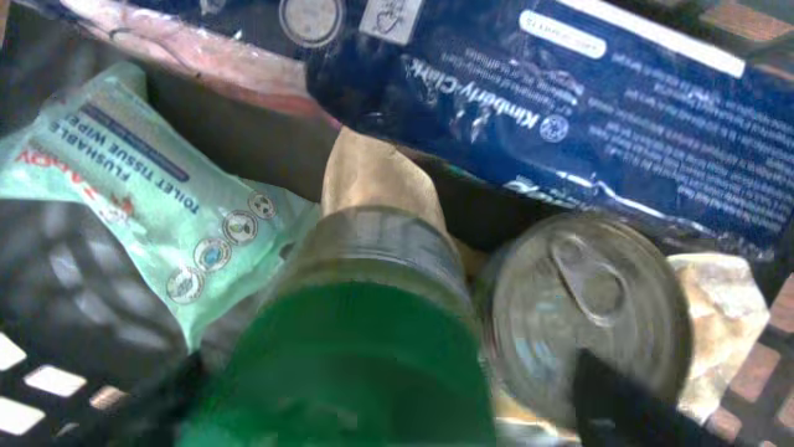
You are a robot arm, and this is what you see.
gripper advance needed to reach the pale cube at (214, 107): not in the image
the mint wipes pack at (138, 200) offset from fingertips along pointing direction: 0.068 m
